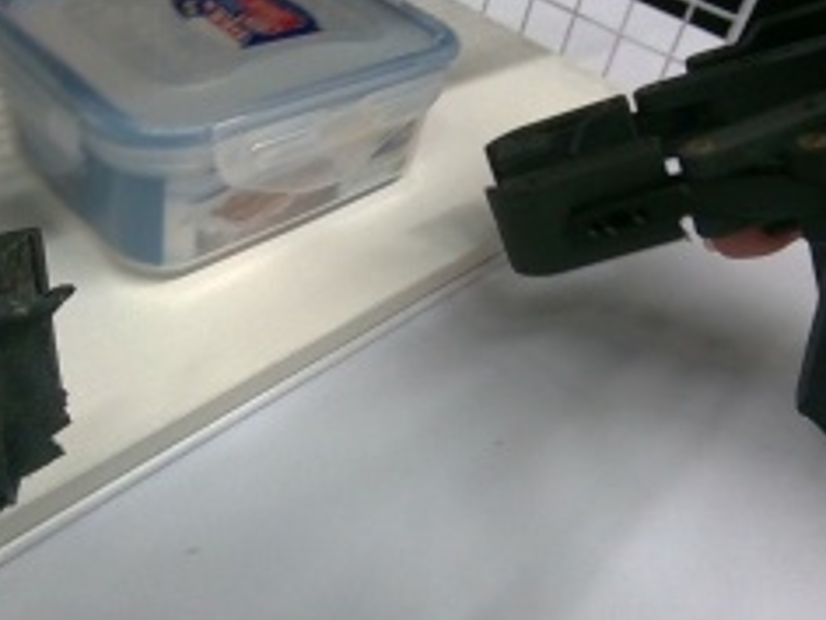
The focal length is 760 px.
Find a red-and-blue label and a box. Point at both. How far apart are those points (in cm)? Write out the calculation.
Red-and-blue label: at (260, 19), depth ≈ 22.1 cm
Box: at (218, 82), depth ≈ 19.0 cm
Difference in the image plane ≈ 2.6 cm
Depth difference = 22.1 − 19.0 = 3.1 cm
Distance = √(difference in the image plane² + depth difference²) = √(2.6² + 3.1²) = 4.0 cm
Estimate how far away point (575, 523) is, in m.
0.184
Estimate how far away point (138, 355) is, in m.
0.183
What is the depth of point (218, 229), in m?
0.202
